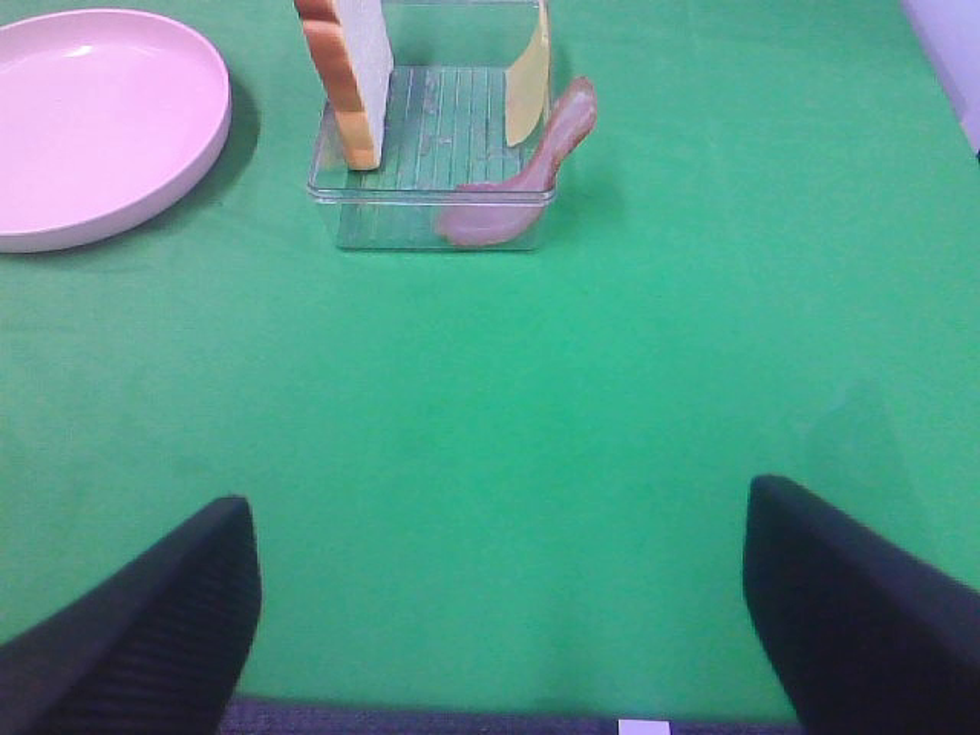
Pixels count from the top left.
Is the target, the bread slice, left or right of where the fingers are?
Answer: left
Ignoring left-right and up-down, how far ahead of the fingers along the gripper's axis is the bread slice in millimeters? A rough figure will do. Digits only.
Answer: 331
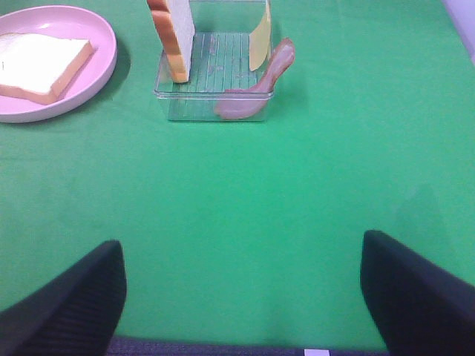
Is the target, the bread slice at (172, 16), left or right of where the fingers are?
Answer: left
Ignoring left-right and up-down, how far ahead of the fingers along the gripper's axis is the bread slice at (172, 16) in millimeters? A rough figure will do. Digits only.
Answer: 334
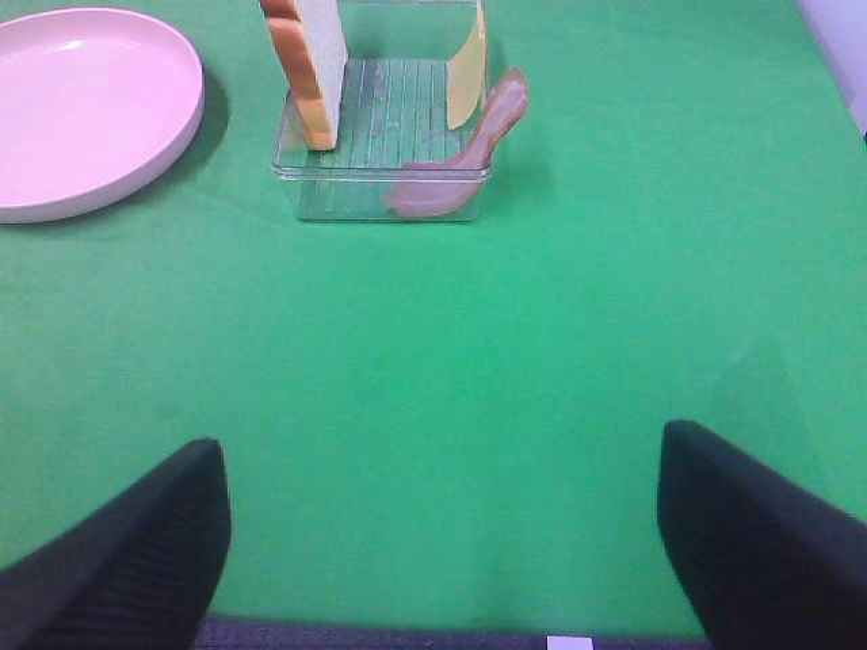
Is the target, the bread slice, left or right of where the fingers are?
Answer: left
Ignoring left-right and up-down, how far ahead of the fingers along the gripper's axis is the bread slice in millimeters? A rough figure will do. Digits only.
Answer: 332
